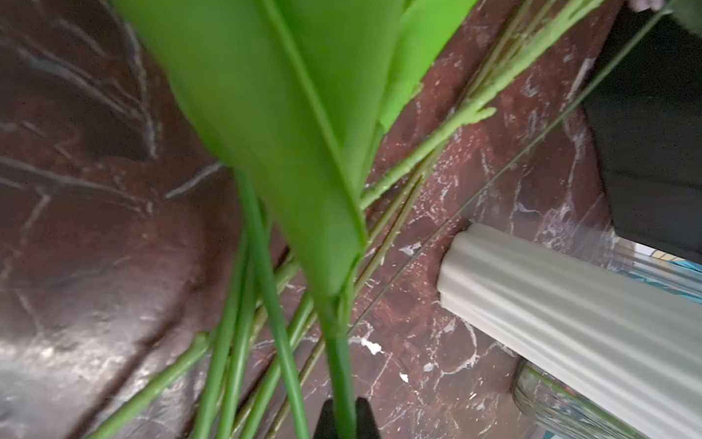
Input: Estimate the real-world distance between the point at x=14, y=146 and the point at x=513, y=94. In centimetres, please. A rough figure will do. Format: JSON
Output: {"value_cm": 22}
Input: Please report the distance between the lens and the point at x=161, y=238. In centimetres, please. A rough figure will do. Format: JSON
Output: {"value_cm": 10}
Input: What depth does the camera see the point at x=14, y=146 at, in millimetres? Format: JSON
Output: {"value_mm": 75}
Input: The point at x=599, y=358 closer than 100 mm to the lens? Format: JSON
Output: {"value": false}
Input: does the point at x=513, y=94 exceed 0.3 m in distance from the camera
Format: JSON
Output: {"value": false}
